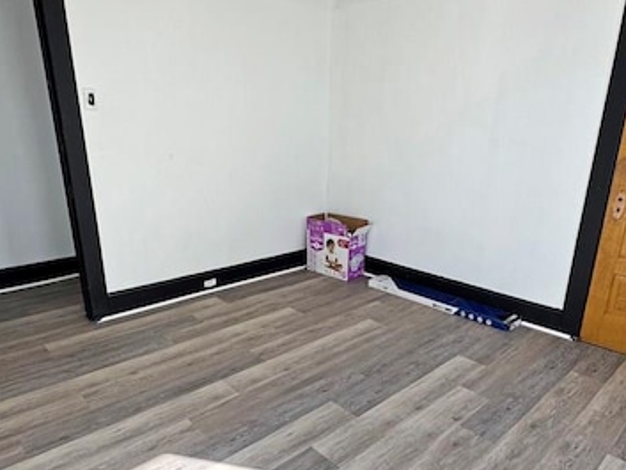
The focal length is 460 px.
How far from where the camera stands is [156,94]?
10.4ft

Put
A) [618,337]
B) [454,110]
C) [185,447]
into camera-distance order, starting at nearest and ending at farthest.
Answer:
[185,447] → [618,337] → [454,110]

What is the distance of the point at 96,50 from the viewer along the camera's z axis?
9.50 feet

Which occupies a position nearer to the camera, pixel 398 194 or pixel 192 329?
pixel 192 329

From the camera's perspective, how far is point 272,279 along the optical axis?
13.1 feet

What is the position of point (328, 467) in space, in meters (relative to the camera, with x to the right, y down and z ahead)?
(0.07, 0.96, 1.79)

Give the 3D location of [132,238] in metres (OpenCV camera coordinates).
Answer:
(-1.25, 0.05, 3.19)

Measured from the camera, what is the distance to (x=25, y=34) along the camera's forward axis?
363cm

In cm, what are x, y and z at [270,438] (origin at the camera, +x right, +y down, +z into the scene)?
(-19, 92, 195)

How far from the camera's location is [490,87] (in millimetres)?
3152

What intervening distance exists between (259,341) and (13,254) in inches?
89.3

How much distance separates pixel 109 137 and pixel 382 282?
2.27 metres

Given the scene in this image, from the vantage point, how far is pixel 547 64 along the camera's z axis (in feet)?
9.44

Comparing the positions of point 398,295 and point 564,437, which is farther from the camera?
point 398,295

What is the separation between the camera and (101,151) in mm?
2985

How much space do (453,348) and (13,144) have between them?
358 cm

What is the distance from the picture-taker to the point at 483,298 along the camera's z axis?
10.9ft

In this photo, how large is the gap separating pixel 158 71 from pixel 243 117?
0.73 metres

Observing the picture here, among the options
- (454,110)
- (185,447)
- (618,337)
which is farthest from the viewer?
(454,110)

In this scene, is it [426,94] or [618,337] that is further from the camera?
[426,94]

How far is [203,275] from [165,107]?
4.13ft

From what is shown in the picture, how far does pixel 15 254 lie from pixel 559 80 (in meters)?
4.09

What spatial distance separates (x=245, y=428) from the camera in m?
2.02
